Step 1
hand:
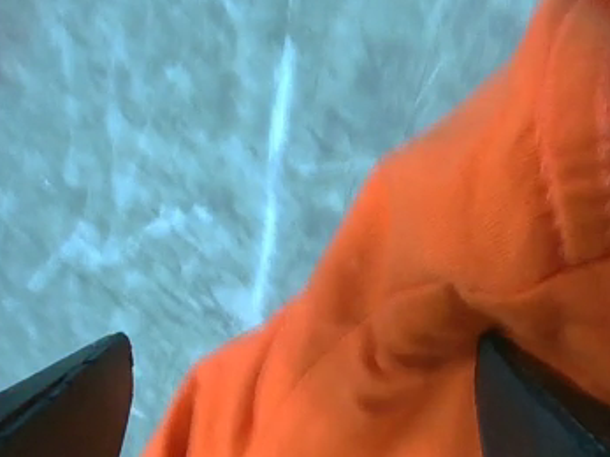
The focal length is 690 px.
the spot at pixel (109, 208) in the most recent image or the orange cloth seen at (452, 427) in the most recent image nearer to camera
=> The orange cloth seen at (452, 427) in the most recent image.
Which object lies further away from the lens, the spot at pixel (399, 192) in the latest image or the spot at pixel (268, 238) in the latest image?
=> The spot at pixel (268, 238) in the latest image.
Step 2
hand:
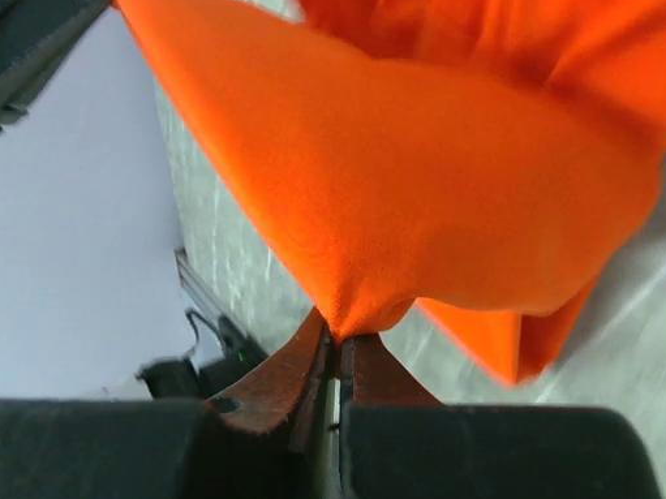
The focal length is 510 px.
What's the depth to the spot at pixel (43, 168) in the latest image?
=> Approximately 29 inches.
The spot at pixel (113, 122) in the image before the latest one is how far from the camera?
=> Approximately 10 inches.
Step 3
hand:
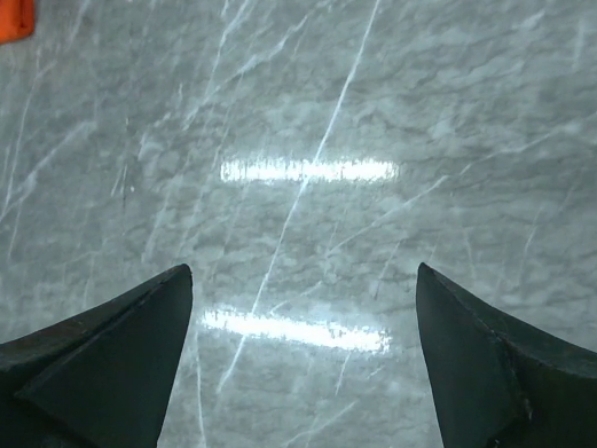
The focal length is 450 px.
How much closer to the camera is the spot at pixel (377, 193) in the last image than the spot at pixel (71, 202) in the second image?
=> 19 inches.
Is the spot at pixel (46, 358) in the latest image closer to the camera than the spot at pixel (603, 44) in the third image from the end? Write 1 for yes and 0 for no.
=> 1
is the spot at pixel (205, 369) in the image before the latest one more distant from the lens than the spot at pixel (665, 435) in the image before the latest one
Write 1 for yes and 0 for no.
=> 1
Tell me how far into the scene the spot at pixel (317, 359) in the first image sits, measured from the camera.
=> Approximately 7 inches.
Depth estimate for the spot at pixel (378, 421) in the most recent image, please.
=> Approximately 11 inches.
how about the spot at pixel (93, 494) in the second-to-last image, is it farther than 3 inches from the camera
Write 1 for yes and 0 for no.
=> 0
